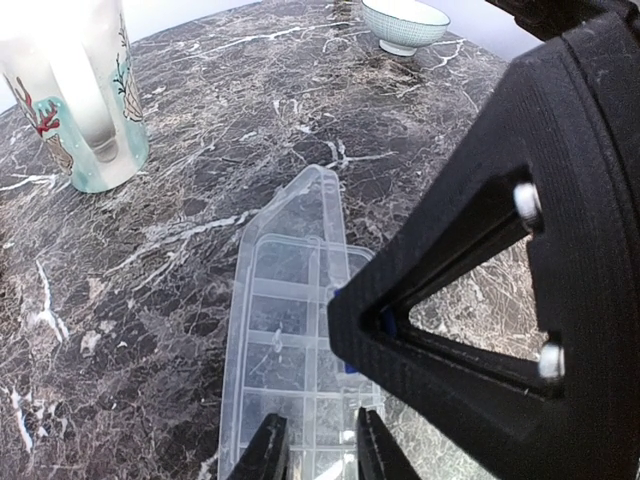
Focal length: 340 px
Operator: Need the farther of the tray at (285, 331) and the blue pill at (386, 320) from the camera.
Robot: the tray
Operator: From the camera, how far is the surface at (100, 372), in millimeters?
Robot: 155 mm
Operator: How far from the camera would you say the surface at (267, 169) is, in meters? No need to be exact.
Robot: 0.25 m
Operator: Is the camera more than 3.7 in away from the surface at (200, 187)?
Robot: yep
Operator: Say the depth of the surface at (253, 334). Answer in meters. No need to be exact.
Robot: 0.18 m
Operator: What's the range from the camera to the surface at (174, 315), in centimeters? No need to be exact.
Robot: 18 cm
